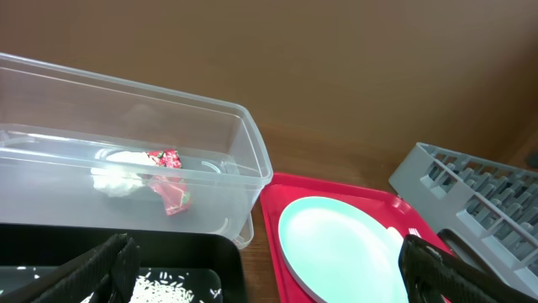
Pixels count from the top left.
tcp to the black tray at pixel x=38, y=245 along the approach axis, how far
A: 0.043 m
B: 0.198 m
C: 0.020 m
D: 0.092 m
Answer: D: 0.092 m
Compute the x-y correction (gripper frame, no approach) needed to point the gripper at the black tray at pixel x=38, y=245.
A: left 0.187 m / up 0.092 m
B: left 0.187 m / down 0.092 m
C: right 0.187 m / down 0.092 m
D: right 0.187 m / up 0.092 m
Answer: B: left 0.187 m / down 0.092 m
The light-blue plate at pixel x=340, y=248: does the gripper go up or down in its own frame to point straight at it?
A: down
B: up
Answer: A: down
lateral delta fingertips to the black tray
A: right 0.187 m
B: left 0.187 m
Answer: B: left 0.187 m
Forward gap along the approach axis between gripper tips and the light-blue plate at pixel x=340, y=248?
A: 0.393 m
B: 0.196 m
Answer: B: 0.196 m
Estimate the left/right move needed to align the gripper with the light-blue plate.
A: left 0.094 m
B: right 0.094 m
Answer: B: right 0.094 m
